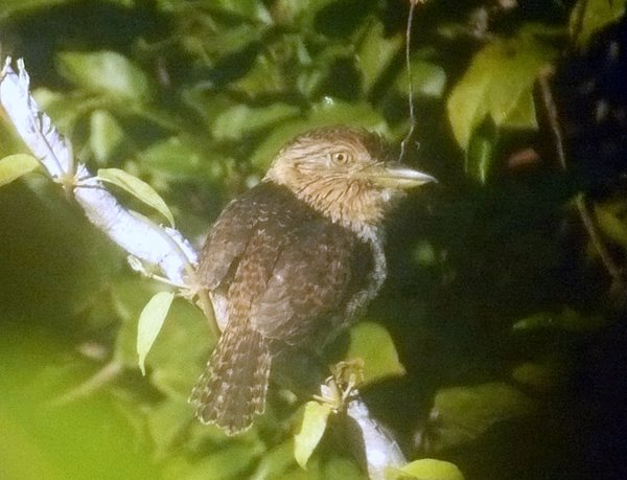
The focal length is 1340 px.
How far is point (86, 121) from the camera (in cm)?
64.2
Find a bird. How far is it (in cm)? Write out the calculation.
Pixel: (294, 261)
Edges: (204, 423), (369, 132)
Size in pixels = √((369 − 204)² + (423 − 132)²) = 335 px
Physical size ≈ 16.4 cm
Distance = focal length × physical size ÷ size in pixels = 1340 × 16.4 ÷ 335 = 65.6 cm
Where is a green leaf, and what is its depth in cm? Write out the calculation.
Pixel: (498, 87)
Edges: (454, 134), (539, 42)
Size in pixels = √((539 − 454)² + (134 − 42)²) = 125 px
Physical size ≈ 6.3 cm
Distance = focal length × physical size ÷ size in pixels = 1340 × 6.3 ÷ 125 = 67.5 cm
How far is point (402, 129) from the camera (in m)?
0.672
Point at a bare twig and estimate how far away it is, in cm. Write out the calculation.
Pixel: (580, 198)
Edges: (540, 74), (616, 286)
Size in pixels = √((616 − 540)² + (286 − 74)²) = 225 px
Physical size ≈ 11.6 cm
Distance = focal length × physical size ÷ size in pixels = 1340 × 11.6 ÷ 225 = 69.1 cm
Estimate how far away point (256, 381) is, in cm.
65.1
